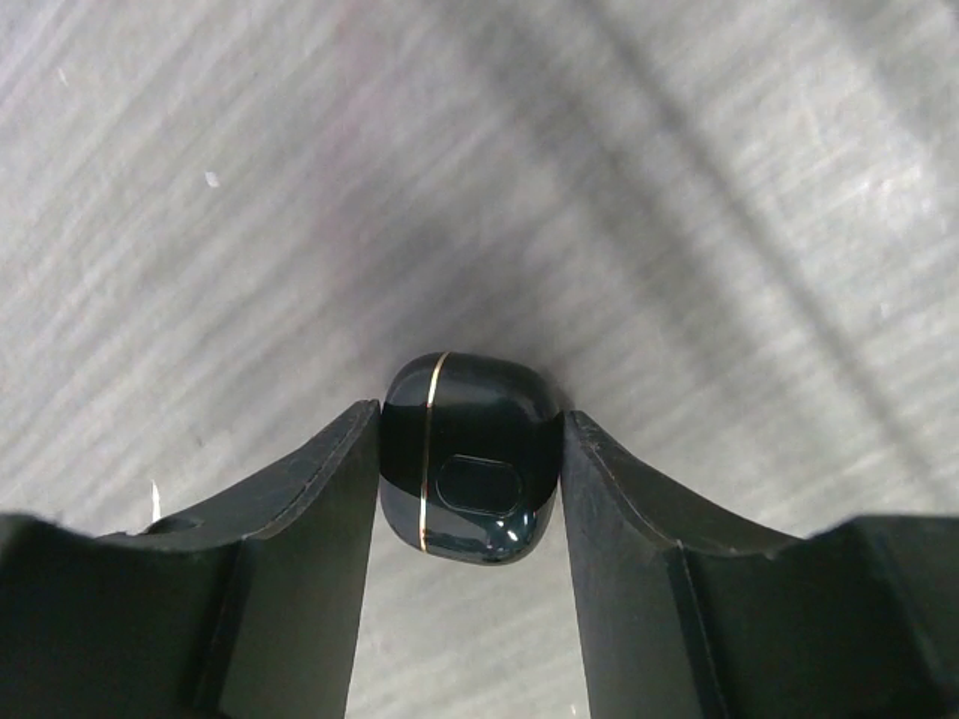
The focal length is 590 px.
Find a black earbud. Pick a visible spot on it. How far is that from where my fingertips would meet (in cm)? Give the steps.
Where the fingertips would meet: pixel (470, 429), depth ≈ 14.9 cm
Black earbud: pixel (471, 426), depth ≈ 13.2 cm
Forward = object depth - fingertip depth = 13.2 - 14.9 = -1.7 cm
Right of the fingertips ≈ 0.0 cm
Down from the fingertips ≈ -0.3 cm
Distance = sqrt(forward^2 + right^2 + down^2) = sqrt((-1.7)^2 + 0.0^2 + (-0.3)^2) = 1.7 cm
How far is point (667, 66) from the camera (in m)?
0.125
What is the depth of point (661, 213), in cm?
13.3
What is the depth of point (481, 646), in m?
0.175
